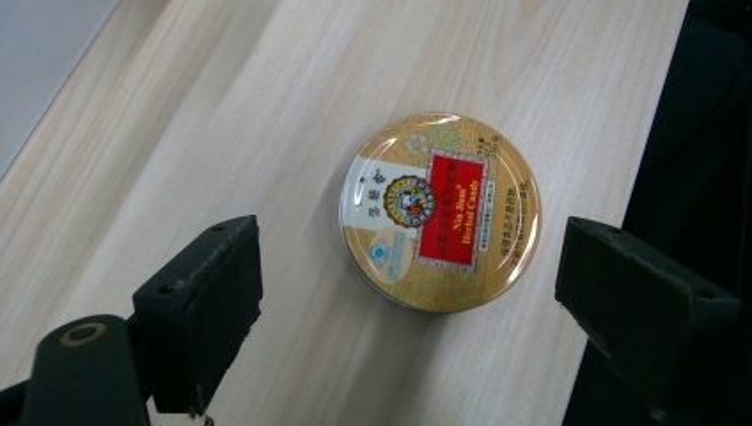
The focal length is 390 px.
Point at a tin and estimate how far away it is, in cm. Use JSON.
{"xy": [440, 210], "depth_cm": 13.2}
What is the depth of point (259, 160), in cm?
15.6
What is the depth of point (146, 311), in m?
0.062
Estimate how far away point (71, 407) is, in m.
0.048
